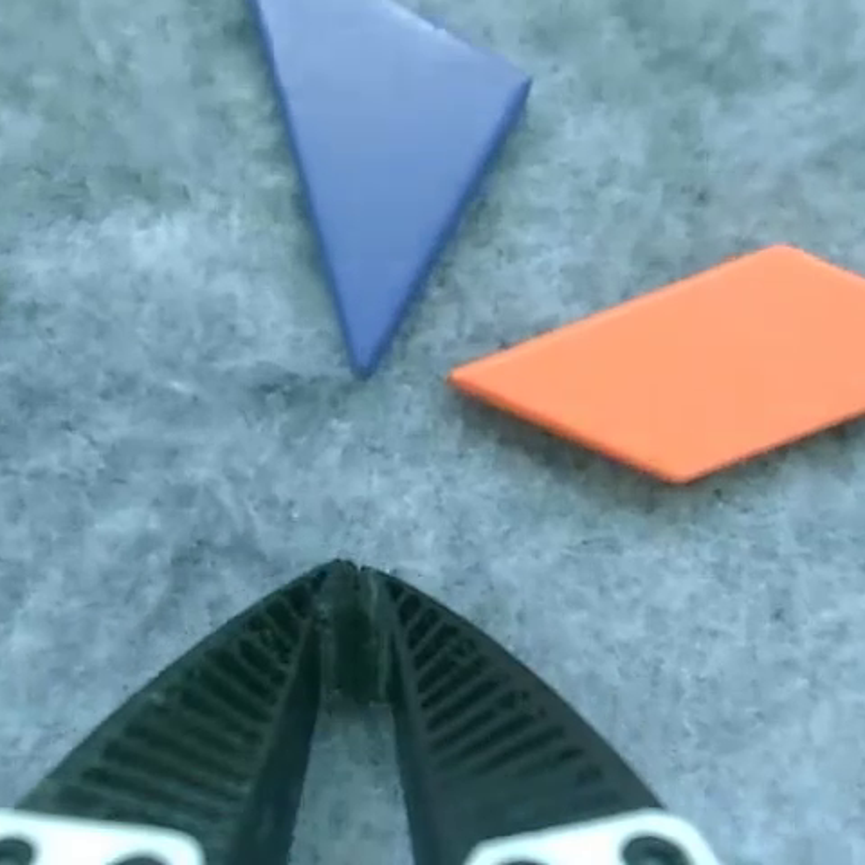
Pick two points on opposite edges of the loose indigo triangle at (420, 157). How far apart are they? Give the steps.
Real size ≈ 3.1 cm
Edges: (303, 189), (507, 134)
Size in pixels = √((507 - 303)² + (189 - 134)²) = 211 px
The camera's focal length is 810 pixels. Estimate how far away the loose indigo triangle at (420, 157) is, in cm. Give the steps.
Depth = focal length · real size / size in pixels = 810 · 3.1 / 211 = 11.9 cm
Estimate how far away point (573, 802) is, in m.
0.083
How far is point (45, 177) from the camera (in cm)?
12.8
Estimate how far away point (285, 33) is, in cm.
12.0
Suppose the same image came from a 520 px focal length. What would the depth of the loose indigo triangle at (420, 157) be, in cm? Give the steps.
Depth = focal length · real size / size in pixels = 520 · 3.1 / 211 = 7.6 cm
